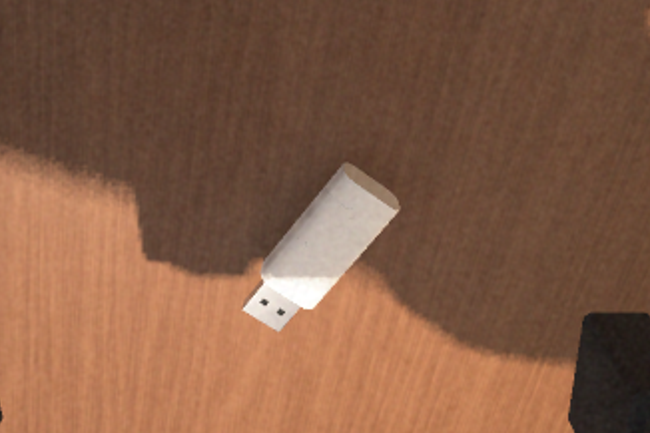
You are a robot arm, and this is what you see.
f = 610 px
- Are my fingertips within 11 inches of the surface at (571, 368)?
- yes
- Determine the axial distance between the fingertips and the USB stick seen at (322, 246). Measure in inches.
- around 1.9 inches
